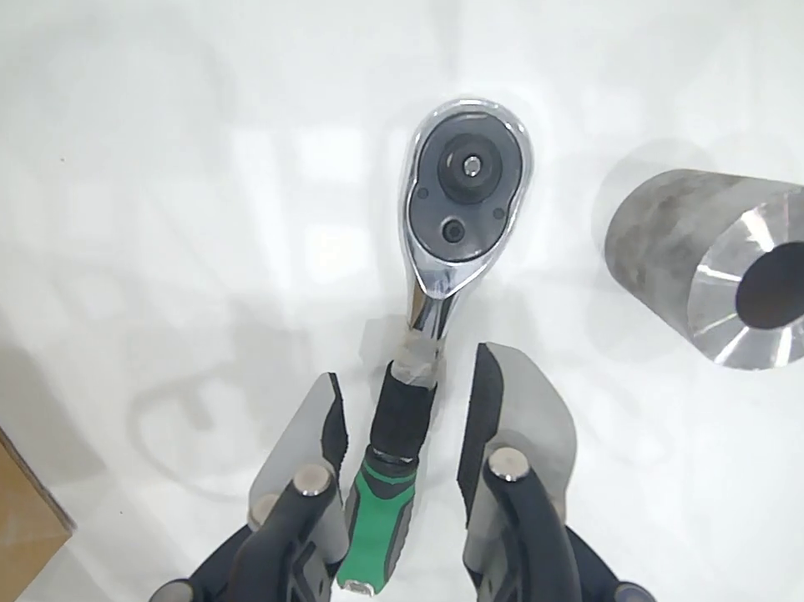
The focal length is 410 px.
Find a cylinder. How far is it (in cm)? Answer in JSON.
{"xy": [728, 259], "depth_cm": 8.0}
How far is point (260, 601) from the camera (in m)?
0.063
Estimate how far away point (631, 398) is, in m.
0.151
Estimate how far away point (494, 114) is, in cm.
10.0
